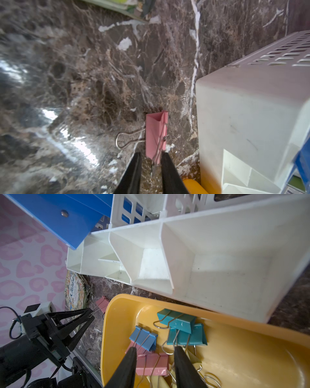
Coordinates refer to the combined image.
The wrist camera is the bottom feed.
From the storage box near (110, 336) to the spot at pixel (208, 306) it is 6.4 inches.
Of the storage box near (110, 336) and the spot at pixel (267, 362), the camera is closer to the spot at pixel (267, 362).
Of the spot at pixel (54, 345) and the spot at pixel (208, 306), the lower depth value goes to the spot at pixel (208, 306).
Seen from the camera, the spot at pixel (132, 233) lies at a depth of 5.0 inches.
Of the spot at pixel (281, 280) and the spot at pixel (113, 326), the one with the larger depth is the spot at pixel (113, 326).
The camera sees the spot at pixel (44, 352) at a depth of 7.3 inches.
